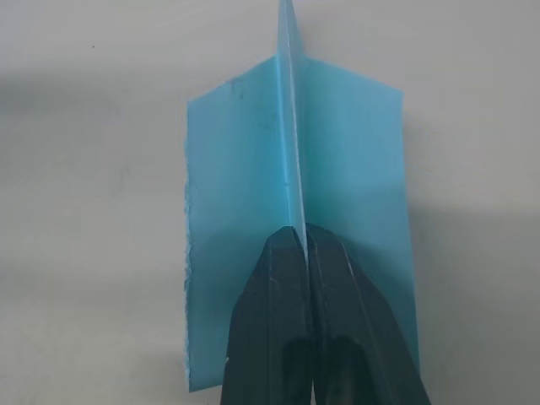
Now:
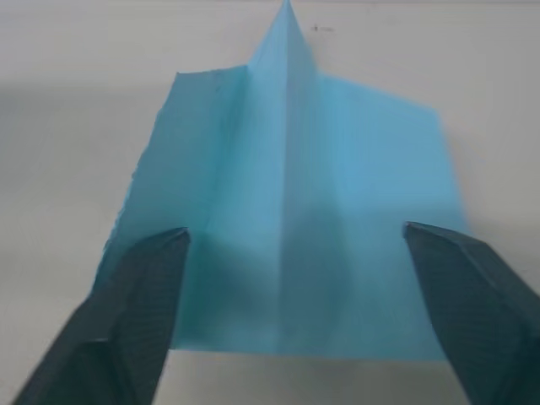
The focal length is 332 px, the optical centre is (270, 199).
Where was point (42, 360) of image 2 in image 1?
on the gripper
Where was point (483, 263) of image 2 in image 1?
on the gripper
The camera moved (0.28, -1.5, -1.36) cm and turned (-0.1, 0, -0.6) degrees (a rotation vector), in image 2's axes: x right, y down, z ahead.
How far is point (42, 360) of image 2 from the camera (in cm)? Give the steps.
Match in image 1: it moves with the camera, so can't triangulate
Depth: about 5.6 cm
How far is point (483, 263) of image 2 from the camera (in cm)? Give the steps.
Match in image 1: it moves with the camera, so can't triangulate
Depth: about 6.9 cm
